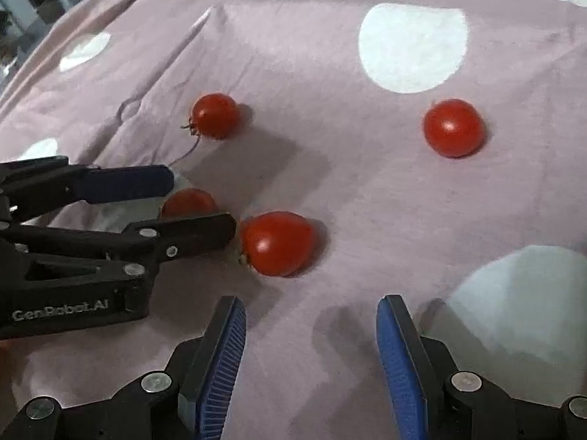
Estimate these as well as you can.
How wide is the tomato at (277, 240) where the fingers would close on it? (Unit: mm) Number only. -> 31
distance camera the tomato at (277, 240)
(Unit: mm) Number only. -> 164
